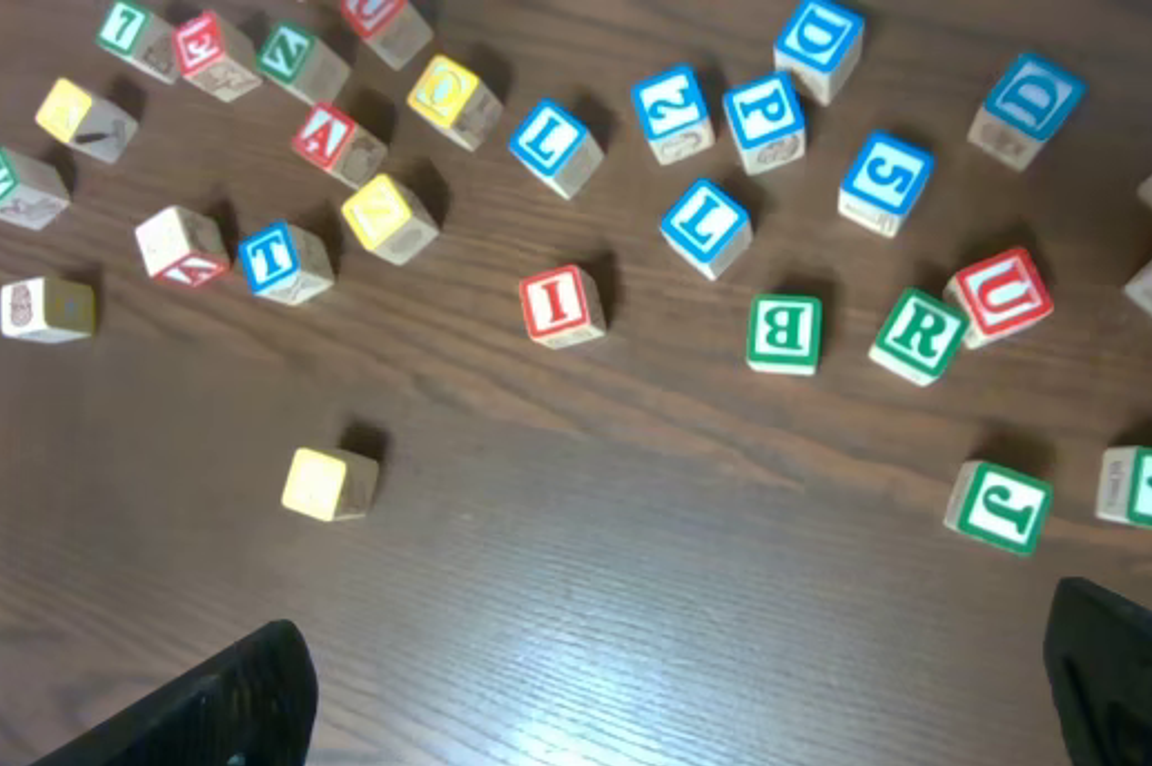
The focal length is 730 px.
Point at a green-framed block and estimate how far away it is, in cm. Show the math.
Location: (783, 341)
Opposite edges: (782, 373), (788, 296)
Apparent size = √((788 - 782)² + (373 - 296)²) = 77 px
Actual size ≈ 3.4 cm
Depth = focal length · actual size / apparent size = 730 · 3.4 / 77 = 32.2 cm
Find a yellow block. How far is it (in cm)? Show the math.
Location: (446, 87)
Opposite edges: (426, 116), (460, 66)
Apparent size = √((460 - 426)² + (116 - 66)²) = 60 px
Actual size ≈ 3.0 cm
Depth = focal length · actual size / apparent size = 730 · 3.0 / 60 = 36.5 cm
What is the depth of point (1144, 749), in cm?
8.1
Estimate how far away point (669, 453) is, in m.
0.350
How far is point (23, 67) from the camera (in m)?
0.464
